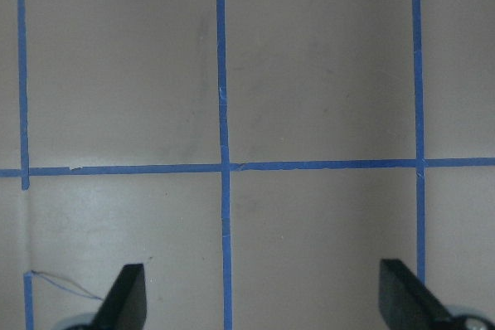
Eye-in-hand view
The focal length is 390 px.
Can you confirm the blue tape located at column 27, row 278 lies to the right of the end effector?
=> Nope
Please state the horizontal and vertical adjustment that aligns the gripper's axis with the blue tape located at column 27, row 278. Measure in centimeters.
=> 26.4 to the left, 15.8 down
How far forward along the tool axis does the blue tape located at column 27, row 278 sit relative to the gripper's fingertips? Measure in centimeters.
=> 29.7
